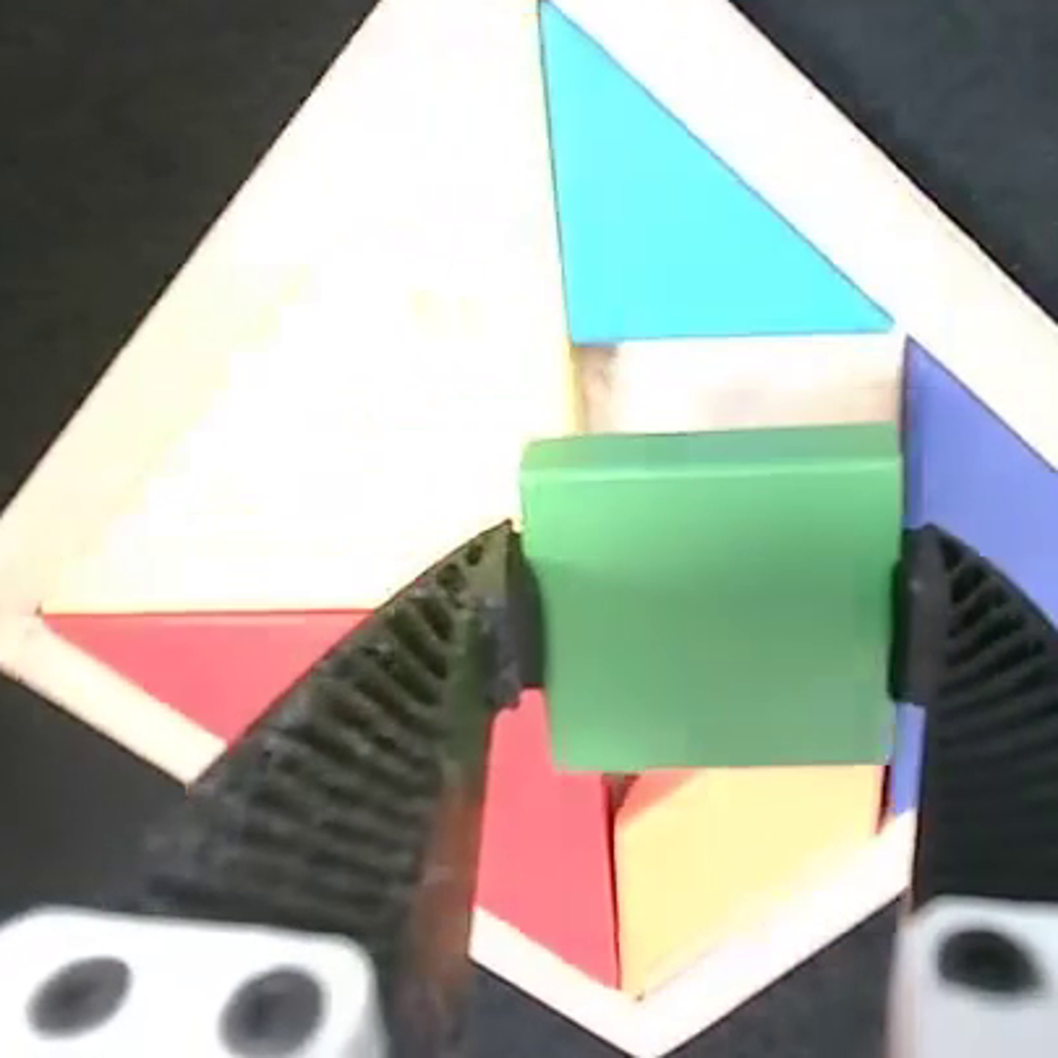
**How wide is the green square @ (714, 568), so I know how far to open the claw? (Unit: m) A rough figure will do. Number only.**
0.03

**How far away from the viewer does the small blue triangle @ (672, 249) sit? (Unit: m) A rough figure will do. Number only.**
0.13

